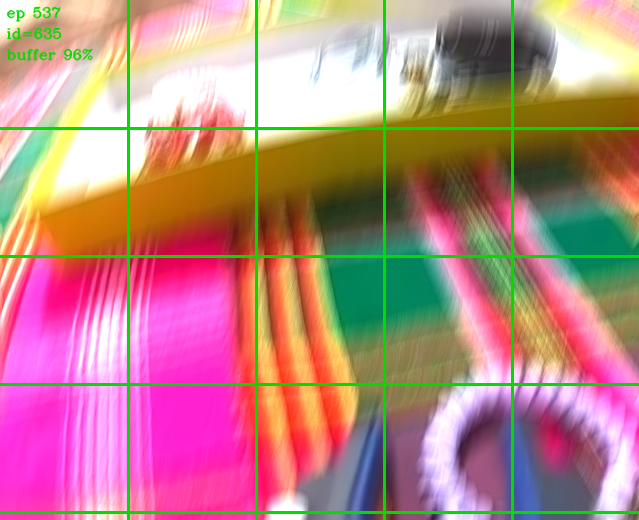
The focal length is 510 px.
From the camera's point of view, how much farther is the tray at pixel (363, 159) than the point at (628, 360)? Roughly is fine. 0.06 m
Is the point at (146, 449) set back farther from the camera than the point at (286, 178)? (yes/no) No
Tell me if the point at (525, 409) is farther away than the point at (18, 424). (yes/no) No
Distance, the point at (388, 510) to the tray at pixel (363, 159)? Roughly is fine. 0.12 m
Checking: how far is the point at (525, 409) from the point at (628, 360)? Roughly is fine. 0.04 m
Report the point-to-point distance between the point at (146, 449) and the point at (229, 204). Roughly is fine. 0.09 m
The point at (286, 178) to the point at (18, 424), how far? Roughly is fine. 0.13 m
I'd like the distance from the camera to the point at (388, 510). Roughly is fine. 0.11 m
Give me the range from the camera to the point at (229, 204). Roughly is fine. 0.19 m
